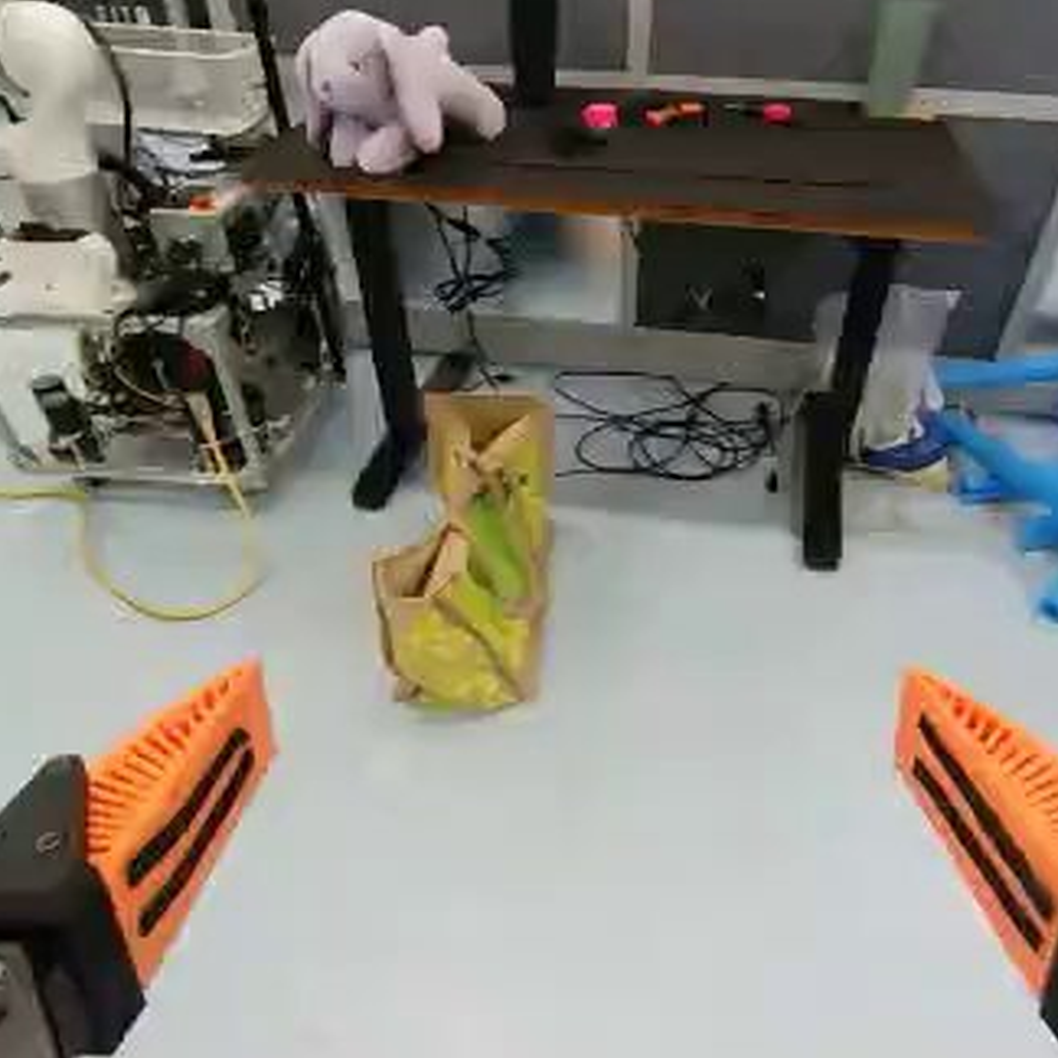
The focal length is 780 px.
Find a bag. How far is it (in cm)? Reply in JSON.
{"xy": [468, 569], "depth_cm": 109.5}
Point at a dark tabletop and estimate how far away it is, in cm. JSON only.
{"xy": [720, 174], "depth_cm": 112.1}
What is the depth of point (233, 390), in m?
1.33
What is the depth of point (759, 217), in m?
1.03
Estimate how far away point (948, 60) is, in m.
1.39
